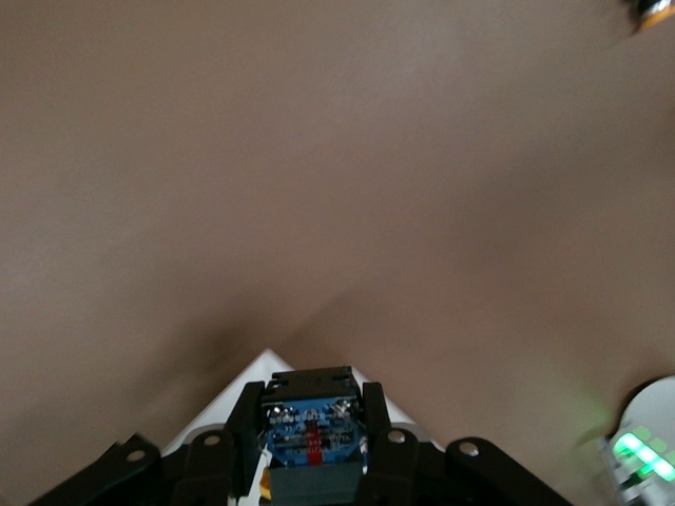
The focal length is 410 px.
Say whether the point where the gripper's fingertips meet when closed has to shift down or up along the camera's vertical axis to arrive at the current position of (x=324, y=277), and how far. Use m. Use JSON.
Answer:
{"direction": "up", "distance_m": 0.030}

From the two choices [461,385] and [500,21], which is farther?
[461,385]

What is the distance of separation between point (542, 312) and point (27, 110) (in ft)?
2.26

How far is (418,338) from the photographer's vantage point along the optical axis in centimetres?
56.2

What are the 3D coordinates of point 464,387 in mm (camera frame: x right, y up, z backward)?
(180, -192, -587)

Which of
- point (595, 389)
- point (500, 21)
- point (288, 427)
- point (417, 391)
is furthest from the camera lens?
point (595, 389)

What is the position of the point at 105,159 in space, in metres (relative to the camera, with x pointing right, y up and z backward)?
(-0.269, 0.109, -0.466)

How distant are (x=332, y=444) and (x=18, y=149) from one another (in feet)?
1.67

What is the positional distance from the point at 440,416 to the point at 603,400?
0.26 meters

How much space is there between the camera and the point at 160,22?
44.5 centimetres

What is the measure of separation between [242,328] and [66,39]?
1.245 ft

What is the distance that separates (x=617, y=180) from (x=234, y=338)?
21.93 inches

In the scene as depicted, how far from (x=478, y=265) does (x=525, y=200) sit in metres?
0.10

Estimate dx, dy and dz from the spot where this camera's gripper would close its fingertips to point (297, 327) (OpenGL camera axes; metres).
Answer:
(-0.044, -0.036, -0.373)

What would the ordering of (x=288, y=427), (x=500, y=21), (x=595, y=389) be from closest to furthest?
(x=288, y=427), (x=500, y=21), (x=595, y=389)

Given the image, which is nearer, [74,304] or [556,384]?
[74,304]

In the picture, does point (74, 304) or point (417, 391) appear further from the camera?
point (417, 391)

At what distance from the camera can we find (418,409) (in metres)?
0.58

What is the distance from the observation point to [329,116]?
19.21 inches

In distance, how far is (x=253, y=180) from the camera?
49.2 cm

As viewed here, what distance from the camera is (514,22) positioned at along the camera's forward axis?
0.49 metres

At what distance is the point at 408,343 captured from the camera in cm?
56.1

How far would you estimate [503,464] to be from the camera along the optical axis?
102 millimetres

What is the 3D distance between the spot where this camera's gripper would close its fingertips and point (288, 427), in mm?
25

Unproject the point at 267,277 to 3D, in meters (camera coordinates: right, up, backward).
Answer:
(-0.092, -0.029, -0.518)

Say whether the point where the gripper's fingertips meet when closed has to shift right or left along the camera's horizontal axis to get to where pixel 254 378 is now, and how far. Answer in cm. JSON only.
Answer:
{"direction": "left", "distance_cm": 7.0}

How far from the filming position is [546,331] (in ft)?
1.92
